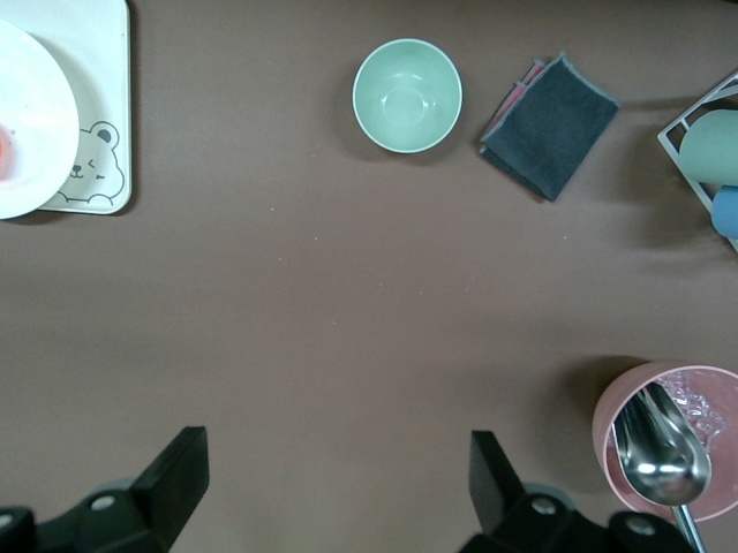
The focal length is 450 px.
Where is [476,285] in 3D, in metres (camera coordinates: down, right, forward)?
(0.009, 0.135, 0.576)

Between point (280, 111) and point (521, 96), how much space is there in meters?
0.289

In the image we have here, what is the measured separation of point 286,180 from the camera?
0.555 meters

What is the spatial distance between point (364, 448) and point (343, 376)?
0.109 metres

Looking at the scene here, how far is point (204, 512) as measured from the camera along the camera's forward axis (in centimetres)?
62.6

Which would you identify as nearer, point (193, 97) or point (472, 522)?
point (193, 97)

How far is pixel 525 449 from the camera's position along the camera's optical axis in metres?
0.611

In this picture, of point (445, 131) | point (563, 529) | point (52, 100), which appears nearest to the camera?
point (563, 529)

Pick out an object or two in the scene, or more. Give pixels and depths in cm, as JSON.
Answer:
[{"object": "ladle", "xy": [659, 445], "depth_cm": 54.2}]

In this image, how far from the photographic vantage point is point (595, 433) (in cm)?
54.5

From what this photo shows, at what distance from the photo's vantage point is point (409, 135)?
53.1cm

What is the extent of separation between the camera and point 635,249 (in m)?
0.569

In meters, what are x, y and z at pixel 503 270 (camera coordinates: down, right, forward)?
(-0.011, 0.169, 0.573)

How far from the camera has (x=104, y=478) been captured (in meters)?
0.617

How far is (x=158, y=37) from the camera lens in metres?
0.529

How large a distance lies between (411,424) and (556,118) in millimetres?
433

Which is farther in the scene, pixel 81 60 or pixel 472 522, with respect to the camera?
pixel 472 522

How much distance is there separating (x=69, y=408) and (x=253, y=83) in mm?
495
